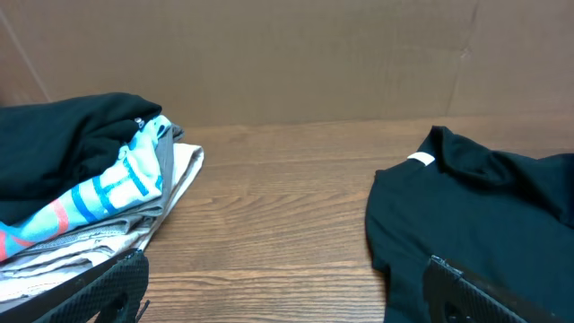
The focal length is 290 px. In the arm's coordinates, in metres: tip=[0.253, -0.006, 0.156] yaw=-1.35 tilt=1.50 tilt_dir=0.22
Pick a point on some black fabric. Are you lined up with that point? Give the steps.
Black fabric: pixel (475, 209)
Where the gripper would land if lowered straight down: below the image
Error right in the image ≈ 0.230 m
Error up in the image ≈ 0.217 m
Image right, in the arm's axes = (cos(yaw), sin(yaw)) = (cos(-1.35), sin(-1.35)) = (0.219, -0.976)
Image up, in the arm's axes = (-sin(yaw), cos(yaw)) = (0.976, 0.219)
Move = error right × image right + error up × image up = 0.230 × (0.219, -0.976) + 0.217 × (0.976, 0.219) = (0.262, -0.177) m
Target = tip + move = (0.253, -0.006) + (0.262, -0.177) = (0.515, -0.183) m
Distance to move = √(0.262² + (-0.177)²) = 0.316 m
Lined up (within 0.02 m)? 0.316 ≥ 0.02, so no
